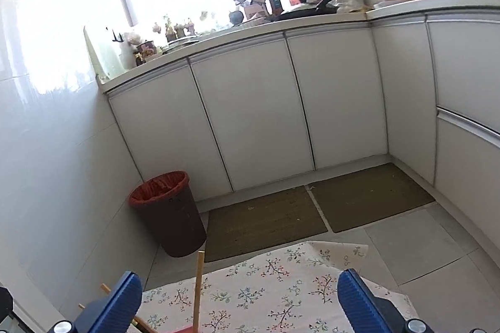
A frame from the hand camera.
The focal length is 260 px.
* **the red-rimmed bin real-world length:** 37 cm
* **lens-to-red-rimmed bin distance:** 92 cm
* **the red-rimmed bin measured width:** 23 cm
